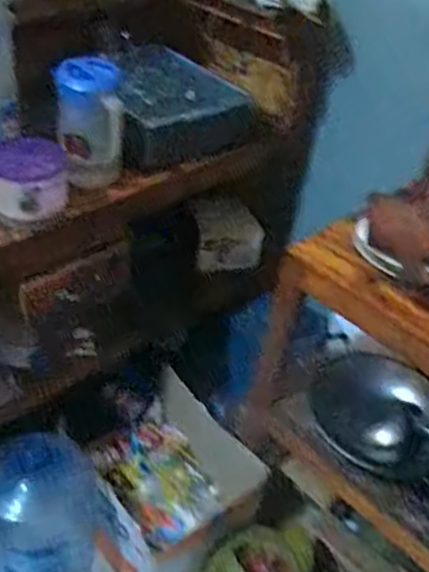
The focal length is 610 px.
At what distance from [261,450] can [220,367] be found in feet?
0.778

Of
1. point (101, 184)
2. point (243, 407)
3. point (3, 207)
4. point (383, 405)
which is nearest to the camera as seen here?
point (3, 207)

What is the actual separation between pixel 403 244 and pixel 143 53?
2.290 ft

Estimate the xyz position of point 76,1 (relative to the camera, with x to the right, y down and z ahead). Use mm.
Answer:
(-315, -650, 1374)

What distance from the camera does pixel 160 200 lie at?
4.351 feet

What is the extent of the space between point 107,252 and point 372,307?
523 mm

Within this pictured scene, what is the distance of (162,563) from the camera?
1.462 meters

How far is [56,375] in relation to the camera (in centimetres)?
148.4

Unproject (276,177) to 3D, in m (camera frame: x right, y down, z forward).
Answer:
(0.171, -0.302, 1.721)

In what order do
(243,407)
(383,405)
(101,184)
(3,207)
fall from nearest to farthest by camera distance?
1. (3,207)
2. (101,184)
3. (383,405)
4. (243,407)

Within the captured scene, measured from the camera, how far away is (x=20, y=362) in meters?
1.405

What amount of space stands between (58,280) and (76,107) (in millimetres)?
343

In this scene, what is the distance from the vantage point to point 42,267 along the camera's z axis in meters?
1.178

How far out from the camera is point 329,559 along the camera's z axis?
56.92 inches

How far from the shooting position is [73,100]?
3.853ft

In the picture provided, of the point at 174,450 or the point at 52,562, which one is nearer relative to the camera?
the point at 52,562

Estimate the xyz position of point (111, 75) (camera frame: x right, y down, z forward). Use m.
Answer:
(-0.203, -0.415, 1.194)

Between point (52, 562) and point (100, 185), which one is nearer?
point (100, 185)

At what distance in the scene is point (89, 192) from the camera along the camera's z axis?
4.001 feet

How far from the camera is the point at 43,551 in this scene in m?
1.409

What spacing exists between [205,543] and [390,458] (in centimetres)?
49.3

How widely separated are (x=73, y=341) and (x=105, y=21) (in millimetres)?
792

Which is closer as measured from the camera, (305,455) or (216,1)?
(216,1)
